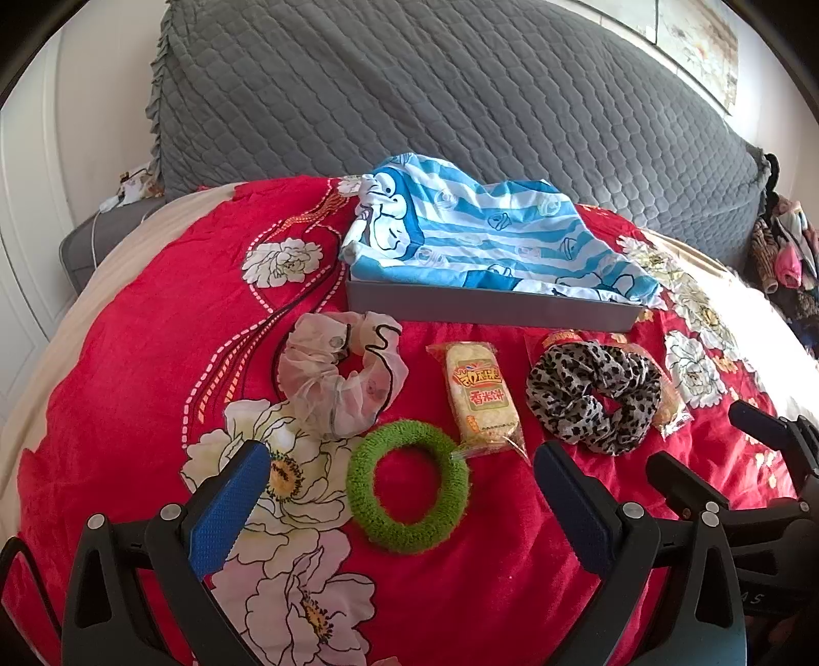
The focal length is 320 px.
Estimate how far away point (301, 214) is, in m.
0.390
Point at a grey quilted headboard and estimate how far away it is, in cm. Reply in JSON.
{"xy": [435, 92], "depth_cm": 48.3}
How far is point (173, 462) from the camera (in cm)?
15.0
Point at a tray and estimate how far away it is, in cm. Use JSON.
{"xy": [487, 305], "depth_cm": 26.5}
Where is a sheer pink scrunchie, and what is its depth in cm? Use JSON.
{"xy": [341, 379], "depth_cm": 19.6}
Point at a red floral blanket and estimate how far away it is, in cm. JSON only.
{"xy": [154, 318], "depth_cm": 23.0}
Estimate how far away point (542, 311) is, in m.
0.267
